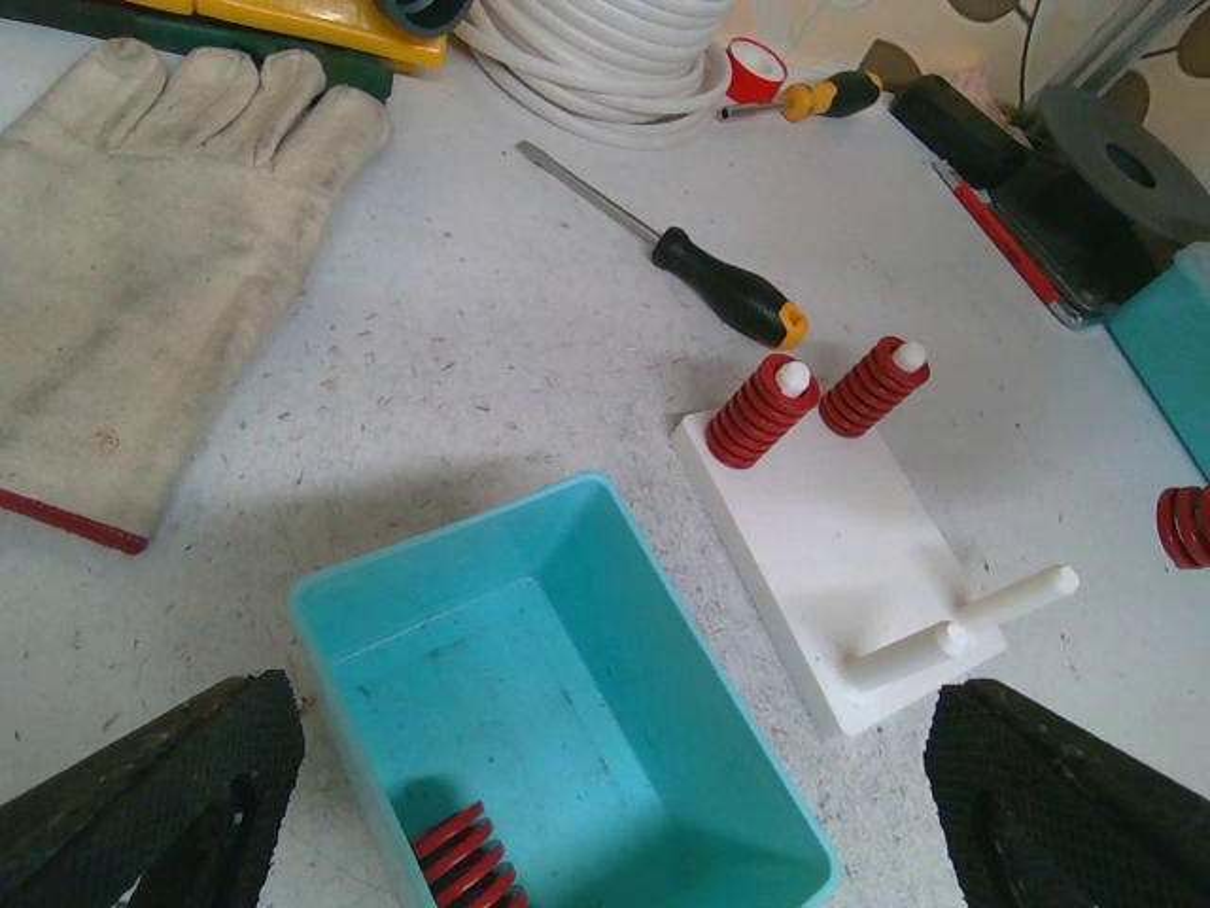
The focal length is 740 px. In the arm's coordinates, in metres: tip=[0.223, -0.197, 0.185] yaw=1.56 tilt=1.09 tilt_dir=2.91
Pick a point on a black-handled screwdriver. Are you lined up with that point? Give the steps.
Black-handled screwdriver: at (742, 297)
Where the gripper would land if lowered vertically: (423, 853)
Error right in the picture ≈ 0.133 m
Error up in the picture ≈ 0.278 m
Picture right, in the arm's axes = (cos(yaw), sin(yaw)) = (cos(1.56), sin(1.56)) = (0.011, 1.000)
Picture up, in the arm's axes = (-sin(yaw), cos(yaw)) = (-1.000, 0.011)
Move = error right · picture right + error up · picture up = 0.133 · (0.011, 1.000) + 0.278 · (-1.000, 0.011) = (-0.277, 0.136) m
Target = tip + move = (0.223, -0.197) + (-0.277, 0.136) = (-0.054, -0.061) m
Distance to move = √((-0.277)² + 0.136²) = 0.309 m
Lined up (within 0.02 m)? 0.309 ≥ 0.02, so no
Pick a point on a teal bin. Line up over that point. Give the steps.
Teal bin: at (511, 661)
Where the gripper would land if lowered vertically: (423, 853)
Error right in the picture ≈ 0.027 m
Error up in the picture ≈ 0.068 m
Picture right, in the arm's axes = (cos(yaw), sin(yaw)) = (cos(1.56), sin(1.56)) = (0.011, 1.000)
Picture up, in the arm's axes = (-sin(yaw), cos(yaw)) = (-1.000, 0.011)
Move = error right · picture right + error up · picture up = 0.027 · (0.011, 1.000) + 0.068 · (-1.000, 0.011) = (-0.068, 0.028) m
Target = tip + move = (0.223, -0.197) + (-0.068, 0.028) = (0.155, -0.169) m
Distance to move = √((-0.068)² + 0.028²) = 0.074 m
Lined up before moving (within 0.02 m)? 0.074 ≥ 0.02, so no
